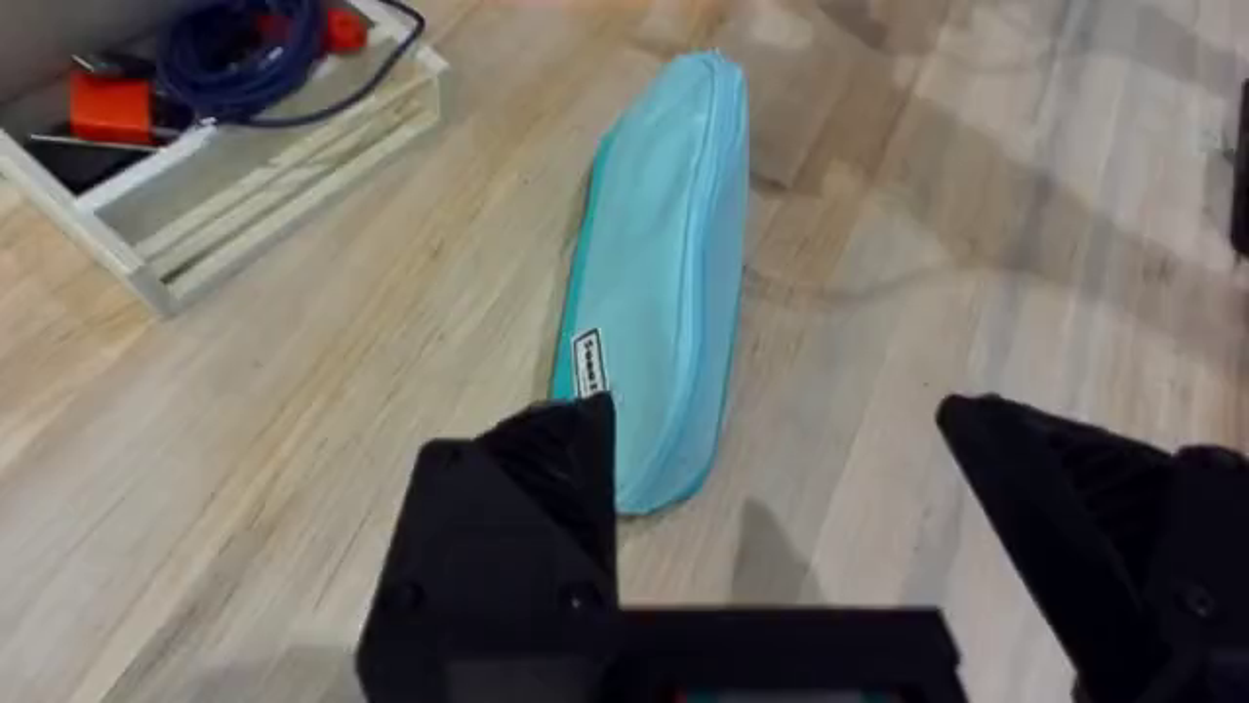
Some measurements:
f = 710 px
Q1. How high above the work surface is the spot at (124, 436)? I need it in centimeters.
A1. 0.0cm

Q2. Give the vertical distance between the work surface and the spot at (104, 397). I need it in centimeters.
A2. 0.0cm

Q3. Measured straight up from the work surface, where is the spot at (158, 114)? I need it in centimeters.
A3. 3.4cm

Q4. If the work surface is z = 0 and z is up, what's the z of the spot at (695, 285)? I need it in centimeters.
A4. 10.0cm

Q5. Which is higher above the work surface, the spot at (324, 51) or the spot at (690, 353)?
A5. the spot at (690, 353)

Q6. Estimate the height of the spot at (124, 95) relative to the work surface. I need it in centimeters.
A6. 4.2cm

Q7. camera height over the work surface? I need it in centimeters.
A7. 32.2cm

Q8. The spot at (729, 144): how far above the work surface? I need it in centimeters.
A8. 9.0cm

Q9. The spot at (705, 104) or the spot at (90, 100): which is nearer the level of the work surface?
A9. the spot at (90, 100)

